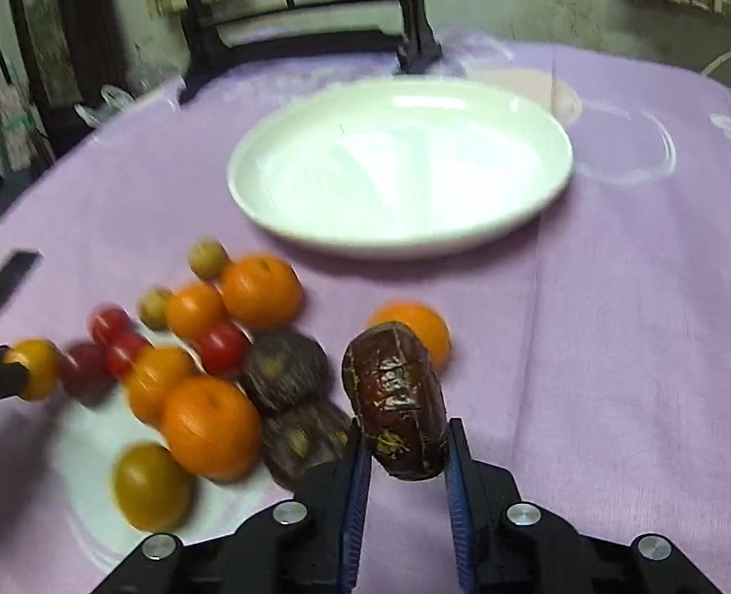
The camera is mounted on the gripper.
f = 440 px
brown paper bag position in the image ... not in frame
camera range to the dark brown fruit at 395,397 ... 96 mm
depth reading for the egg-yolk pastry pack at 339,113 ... not in frame
